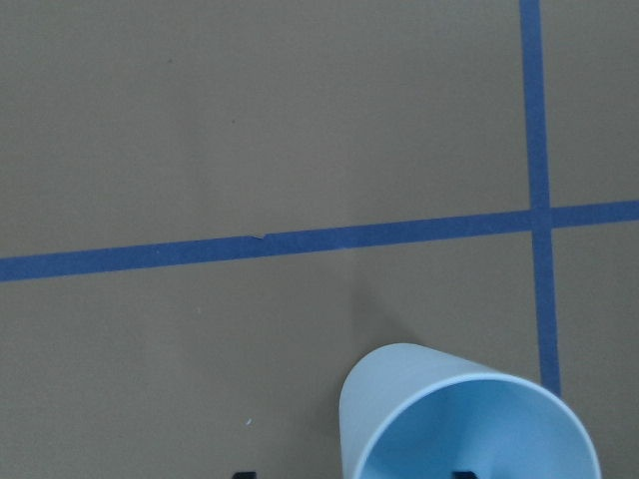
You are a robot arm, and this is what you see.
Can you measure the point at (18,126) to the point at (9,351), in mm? Around 96 mm.
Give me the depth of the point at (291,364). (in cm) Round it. Around 21 cm.
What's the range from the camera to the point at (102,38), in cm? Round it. Around 19 cm.
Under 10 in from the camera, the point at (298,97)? Yes.
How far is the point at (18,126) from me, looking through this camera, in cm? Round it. Around 19 cm.
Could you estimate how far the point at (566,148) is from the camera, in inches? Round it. Around 9 in.
